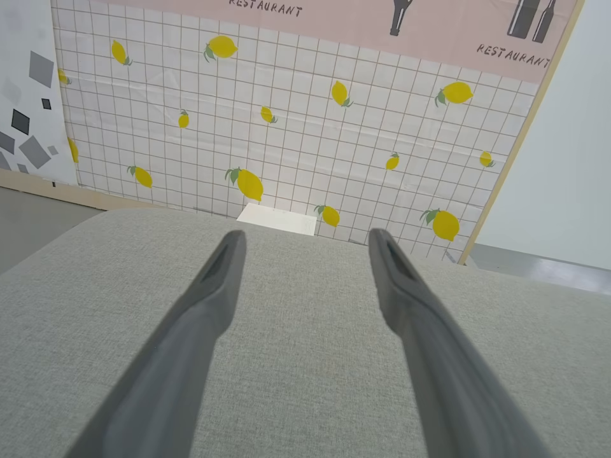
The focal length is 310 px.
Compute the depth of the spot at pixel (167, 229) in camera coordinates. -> Roughly 382 mm.
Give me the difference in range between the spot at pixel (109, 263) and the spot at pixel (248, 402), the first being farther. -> Roughly 98 mm.
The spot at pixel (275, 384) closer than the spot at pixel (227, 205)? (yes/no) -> Yes.
